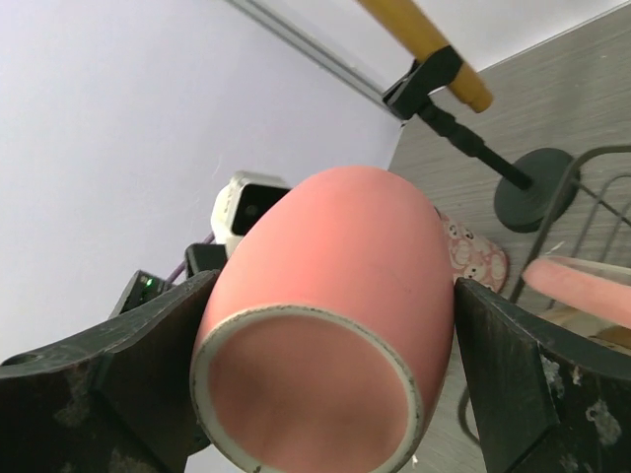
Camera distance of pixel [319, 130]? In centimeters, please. The camera is 89.1cm from pixel [319, 130].
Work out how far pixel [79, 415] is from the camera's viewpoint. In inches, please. It's about 2.8in away.
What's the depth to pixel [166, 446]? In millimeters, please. 105mm.
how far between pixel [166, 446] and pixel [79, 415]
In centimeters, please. About 4.0cm.
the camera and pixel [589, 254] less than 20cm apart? nope
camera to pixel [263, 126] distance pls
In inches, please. Approximately 33.1in.
